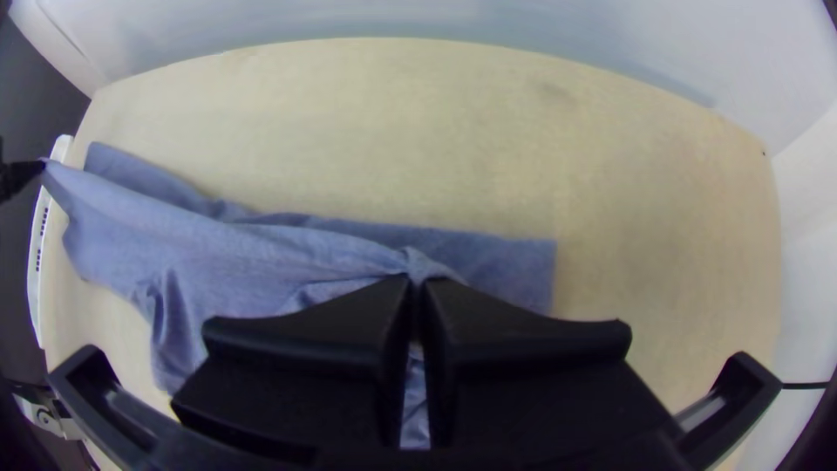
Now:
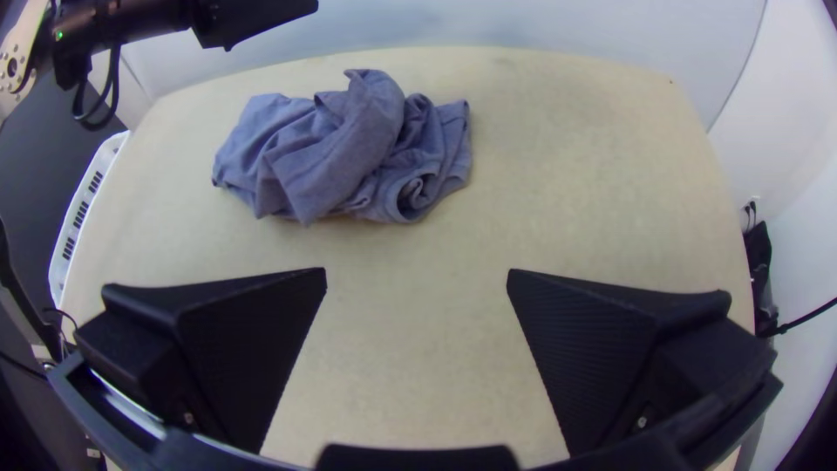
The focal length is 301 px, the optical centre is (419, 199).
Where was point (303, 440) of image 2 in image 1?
out of view
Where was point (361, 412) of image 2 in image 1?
out of view
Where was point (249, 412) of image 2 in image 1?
on the gripper
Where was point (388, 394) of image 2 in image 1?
out of view
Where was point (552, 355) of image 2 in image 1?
on the gripper
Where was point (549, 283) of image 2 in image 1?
on the gripper
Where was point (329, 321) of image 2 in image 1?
out of view
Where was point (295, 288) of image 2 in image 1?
on the gripper
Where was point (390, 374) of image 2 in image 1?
out of view
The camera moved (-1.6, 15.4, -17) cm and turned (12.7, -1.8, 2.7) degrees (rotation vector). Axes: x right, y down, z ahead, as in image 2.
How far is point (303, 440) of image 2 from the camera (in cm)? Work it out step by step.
In image 1: out of view, so can't triangulate
Depth by eye ≈ 17.5 cm
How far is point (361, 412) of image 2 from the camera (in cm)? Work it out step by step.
In image 1: out of view, so can't triangulate
Depth by eye ≈ 18.7 cm
